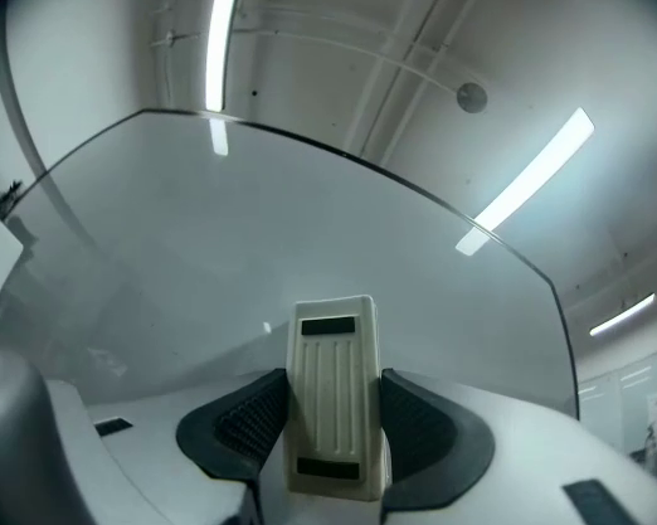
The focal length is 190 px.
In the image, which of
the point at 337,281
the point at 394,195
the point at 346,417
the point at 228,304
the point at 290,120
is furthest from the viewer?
the point at 290,120

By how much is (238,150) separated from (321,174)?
15.2cm

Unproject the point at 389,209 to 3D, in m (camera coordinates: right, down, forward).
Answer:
(0.091, -0.081, 0.274)

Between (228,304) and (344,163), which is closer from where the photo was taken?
(228,304)

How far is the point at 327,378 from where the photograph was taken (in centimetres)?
8.8

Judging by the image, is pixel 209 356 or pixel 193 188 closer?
pixel 209 356

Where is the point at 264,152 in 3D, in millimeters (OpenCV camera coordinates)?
(-109, -186, 295)

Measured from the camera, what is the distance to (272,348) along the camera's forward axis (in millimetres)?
140

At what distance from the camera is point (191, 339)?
12.9 cm

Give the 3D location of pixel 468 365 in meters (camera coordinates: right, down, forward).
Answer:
(0.152, 0.111, 0.159)

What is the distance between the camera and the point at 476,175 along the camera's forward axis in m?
1.76

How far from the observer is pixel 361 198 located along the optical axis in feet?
0.90

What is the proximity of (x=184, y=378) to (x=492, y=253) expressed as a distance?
1.527 ft

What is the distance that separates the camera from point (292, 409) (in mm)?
88

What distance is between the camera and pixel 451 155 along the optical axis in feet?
5.63

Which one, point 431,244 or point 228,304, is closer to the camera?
point 228,304

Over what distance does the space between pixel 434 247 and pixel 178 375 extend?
1.052 feet

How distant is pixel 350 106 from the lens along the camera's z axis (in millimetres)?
1641

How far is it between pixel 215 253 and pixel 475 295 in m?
0.32

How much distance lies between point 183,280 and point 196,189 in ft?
0.45

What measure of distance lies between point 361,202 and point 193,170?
25.5 centimetres

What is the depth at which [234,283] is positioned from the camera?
163 millimetres

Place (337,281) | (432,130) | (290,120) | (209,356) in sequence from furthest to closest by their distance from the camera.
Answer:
(290,120)
(432,130)
(337,281)
(209,356)
